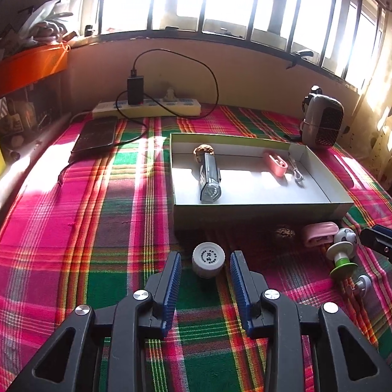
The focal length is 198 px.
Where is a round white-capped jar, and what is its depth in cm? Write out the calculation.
Position in the image: (208, 258)
Opposite edges: (203, 278), (212, 242)
Apparent size = sqrt((212 - 203)^2 + (278 - 242)^2) = 37 px
True size ≈ 3.1 cm
Depth = focal length * true size / apparent size = 198 * 3.1 / 37 = 16.6 cm
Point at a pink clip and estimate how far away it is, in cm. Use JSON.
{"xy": [275, 163], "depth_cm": 28.6}
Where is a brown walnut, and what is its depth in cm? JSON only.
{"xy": [203, 149], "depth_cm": 25.8}
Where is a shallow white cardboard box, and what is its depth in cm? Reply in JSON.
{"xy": [256, 209], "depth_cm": 18.9}
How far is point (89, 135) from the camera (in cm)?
29.6
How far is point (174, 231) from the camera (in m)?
0.20
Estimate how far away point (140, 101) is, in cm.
39.9
